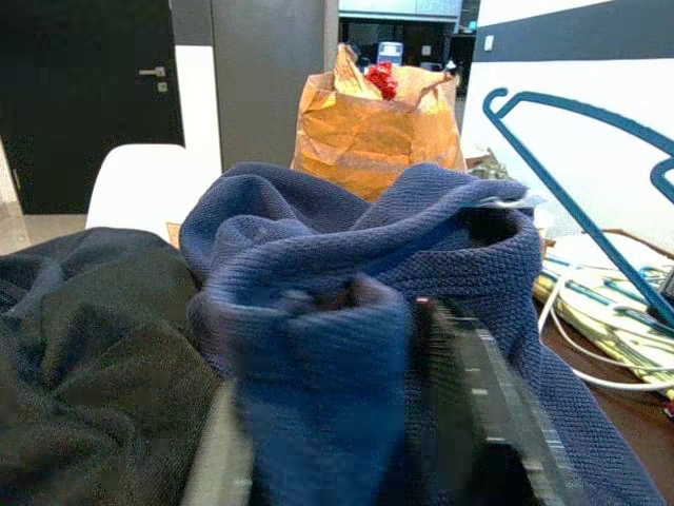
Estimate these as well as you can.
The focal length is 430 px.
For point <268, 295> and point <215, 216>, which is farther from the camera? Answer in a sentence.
Between point <268, 295> and point <215, 216>, the greater distance from the camera belongs to point <215, 216>.
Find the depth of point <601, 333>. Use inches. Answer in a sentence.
The range from the camera to point <601, 333> is 18.6 in.
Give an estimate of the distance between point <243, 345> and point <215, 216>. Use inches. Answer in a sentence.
Measured point to point, point <243, 345> and point <215, 216> are 4.3 in apart.
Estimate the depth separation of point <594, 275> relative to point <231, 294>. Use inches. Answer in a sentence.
Depth-wise, point <594, 275> exceeds point <231, 294> by 20.0 in.
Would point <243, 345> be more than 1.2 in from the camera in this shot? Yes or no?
Yes.
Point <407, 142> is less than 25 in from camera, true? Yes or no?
Yes.
